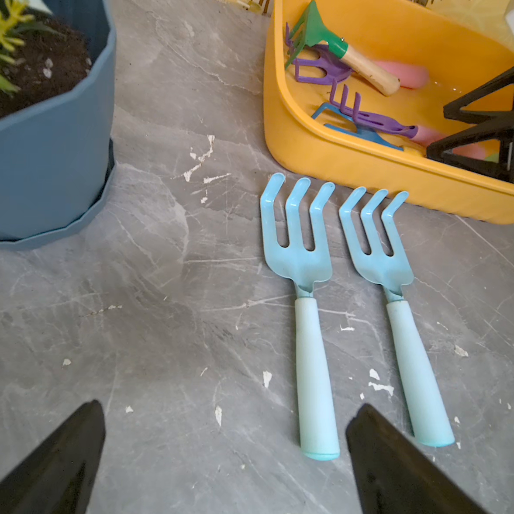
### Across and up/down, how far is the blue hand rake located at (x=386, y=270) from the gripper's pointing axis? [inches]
right by 6.2 and down by 2.0

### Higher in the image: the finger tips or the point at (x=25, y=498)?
the finger tips

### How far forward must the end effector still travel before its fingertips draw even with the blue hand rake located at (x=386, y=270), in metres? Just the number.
0.179

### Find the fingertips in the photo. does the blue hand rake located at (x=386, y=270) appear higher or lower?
higher

